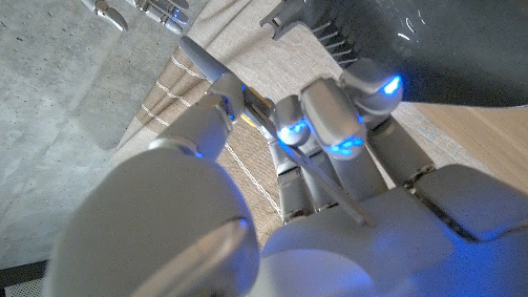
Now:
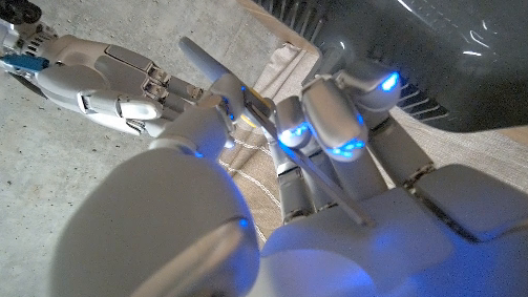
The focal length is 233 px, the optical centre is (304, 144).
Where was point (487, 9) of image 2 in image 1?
[420, 4]
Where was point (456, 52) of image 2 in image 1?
[392, 32]
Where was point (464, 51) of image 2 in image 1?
[398, 33]
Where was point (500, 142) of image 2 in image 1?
[413, 113]
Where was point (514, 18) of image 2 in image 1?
[434, 18]
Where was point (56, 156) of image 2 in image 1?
out of view
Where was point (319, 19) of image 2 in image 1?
out of view
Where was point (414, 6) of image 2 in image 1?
out of view
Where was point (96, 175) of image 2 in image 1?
out of view
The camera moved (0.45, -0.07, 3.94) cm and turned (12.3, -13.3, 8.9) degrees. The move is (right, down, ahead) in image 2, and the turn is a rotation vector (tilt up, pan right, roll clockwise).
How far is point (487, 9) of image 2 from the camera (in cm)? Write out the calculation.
In image 1: (420, 4)
Lens distortion: small, but non-square pixels can throw off triangulation
Depth by eye ≈ 18.6 cm
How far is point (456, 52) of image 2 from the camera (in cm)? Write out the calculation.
In image 1: (392, 32)
Lens distortion: small, but non-square pixels can throw off triangulation
Depth by eye ≈ 23.3 cm
